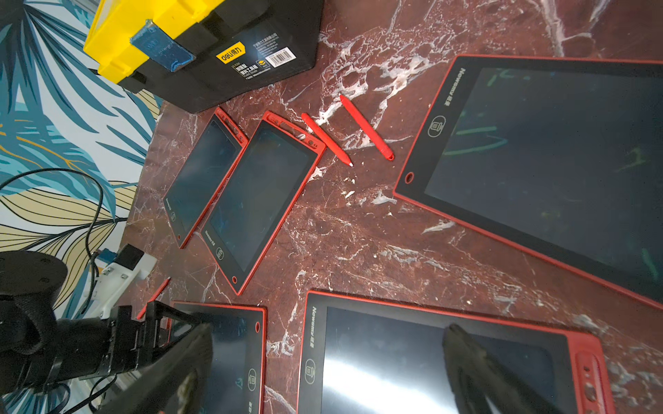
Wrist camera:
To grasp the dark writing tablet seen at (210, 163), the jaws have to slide left.
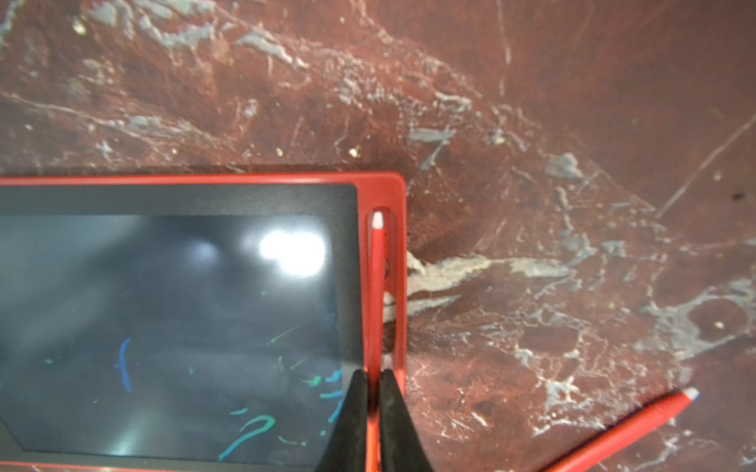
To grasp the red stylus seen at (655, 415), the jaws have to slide right.
